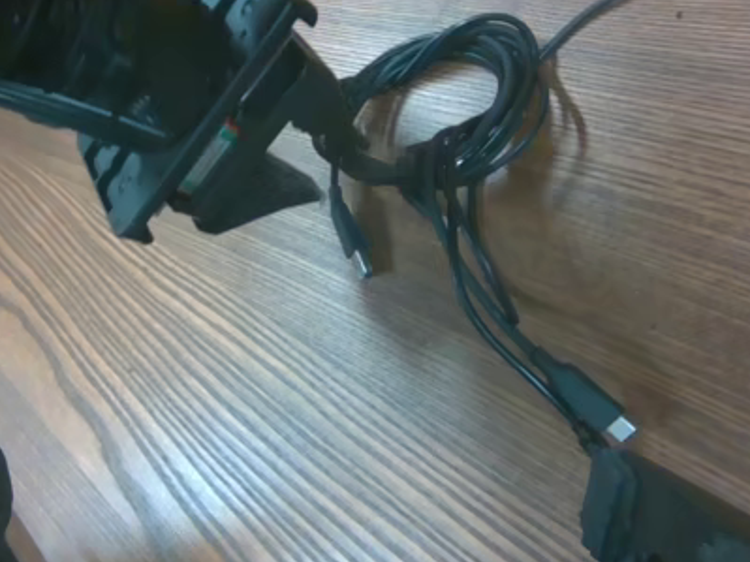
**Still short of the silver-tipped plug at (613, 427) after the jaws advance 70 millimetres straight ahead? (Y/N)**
Y

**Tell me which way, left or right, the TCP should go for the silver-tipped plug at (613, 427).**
right

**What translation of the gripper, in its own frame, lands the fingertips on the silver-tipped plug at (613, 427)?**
right by 110 millimetres, down by 77 millimetres, forward by 101 millimetres

